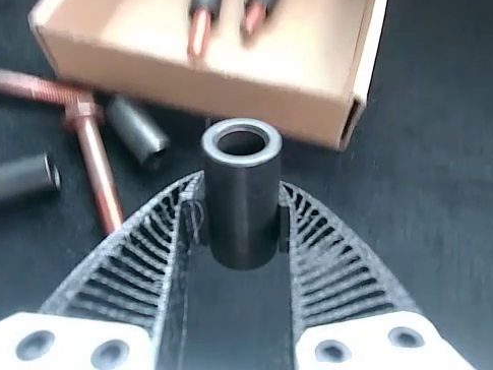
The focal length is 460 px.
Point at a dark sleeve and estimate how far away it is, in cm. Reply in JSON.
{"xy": [241, 176], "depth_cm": 10.6}
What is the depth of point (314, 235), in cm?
10.6
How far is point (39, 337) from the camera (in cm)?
7.5
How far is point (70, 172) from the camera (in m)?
0.225
